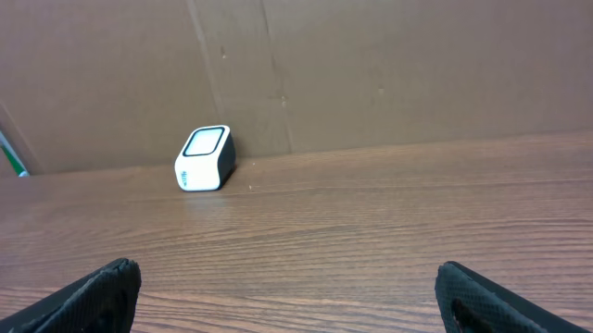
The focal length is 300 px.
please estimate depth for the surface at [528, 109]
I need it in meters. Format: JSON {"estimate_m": 0.525}
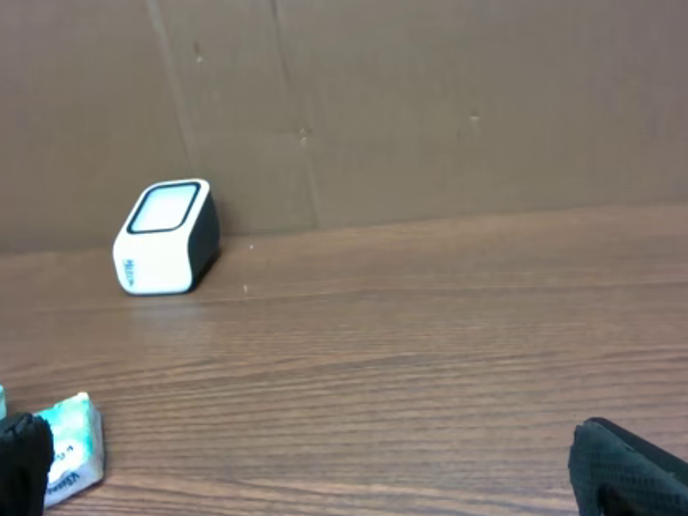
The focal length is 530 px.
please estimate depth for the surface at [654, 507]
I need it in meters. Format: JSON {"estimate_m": 0.076}
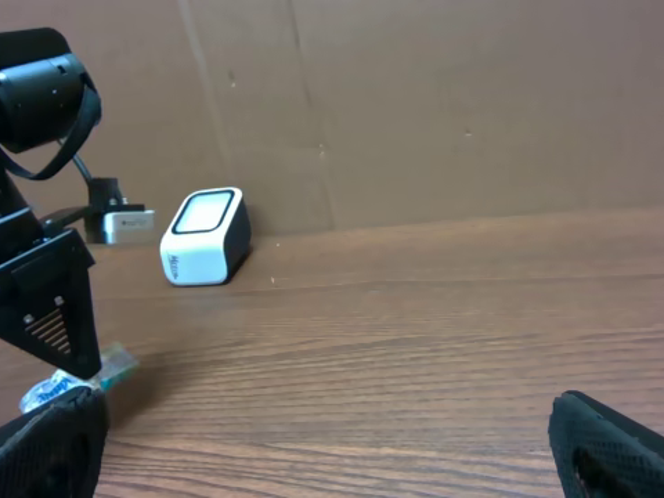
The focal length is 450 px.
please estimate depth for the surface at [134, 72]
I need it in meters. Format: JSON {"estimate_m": 0.620}
